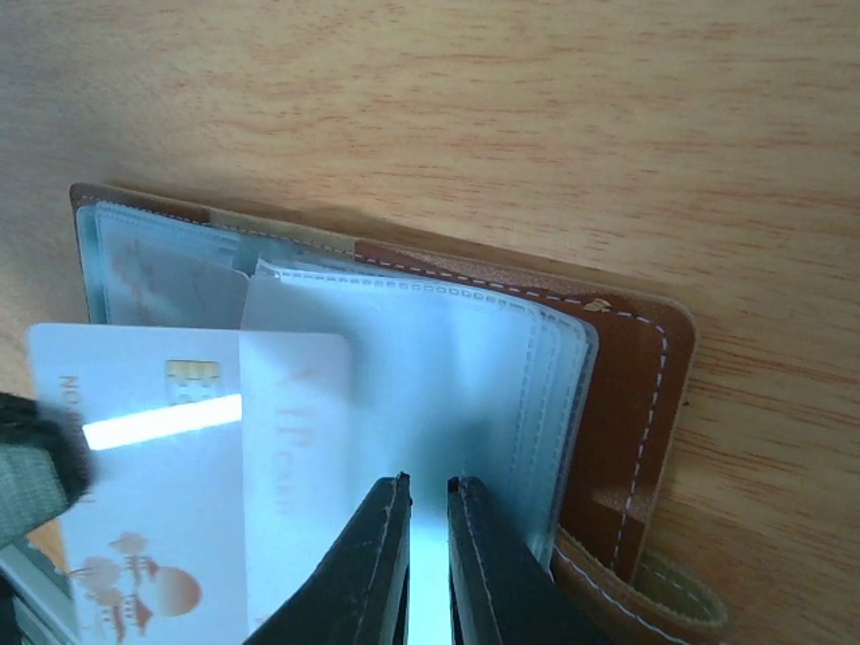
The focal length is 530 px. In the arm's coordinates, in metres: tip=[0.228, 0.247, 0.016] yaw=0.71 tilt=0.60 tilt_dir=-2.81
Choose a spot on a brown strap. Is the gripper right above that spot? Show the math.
Brown strap: pixel (667, 608)
Where the gripper would land: (429, 505)
Offset right in the picture ≈ 0.040 m
Offset up in the picture ≈ -0.005 m
Picture right, in the arm's axes = (cos(yaw), sin(yaw)) = (cos(0.71), sin(0.71)) = (0.758, 0.652)
Picture up, in the arm's axes = (-sin(yaw), cos(yaw)) = (-0.652, 0.758)
Move = offset right × picture right + offset up × picture up = 0.040 × (0.758, 0.652) + (-0.005) × (-0.652, 0.758) = (0.034, 0.022) m
Goal = tip + move = (0.228, 0.247) + (0.034, 0.022) = (0.262, 0.269) m
Length of the move = √(0.034² + 0.022²) = 0.040 m
Lined up (within 0.02 m)? 0.040 ≥ 0.02, so no
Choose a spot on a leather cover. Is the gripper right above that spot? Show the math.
Leather cover: pixel (647, 329)
Where the gripper would land: (429, 505)
Offset right in the picture ≈ 0.033 m
Offset up in the picture ≈ 0.037 m
Picture right, in the arm's axes = (cos(yaw), sin(yaw)) = (cos(0.71), sin(0.71)) = (0.758, 0.652)
Picture up, in the arm's axes = (-sin(yaw), cos(yaw)) = (-0.652, 0.758)
Move = offset right × picture right + offset up × picture up = 0.033 × (0.758, 0.652) + 0.037 × (-0.652, 0.758) = (0.001, 0.050) m
Goal = tip + move = (0.228, 0.247) + (0.001, 0.050) = (0.229, 0.297) m
Length of the move = √(0.001² + 0.050²) = 0.050 m
Lined up (within 0.02 m)? 0.050 ≥ 0.02, so no
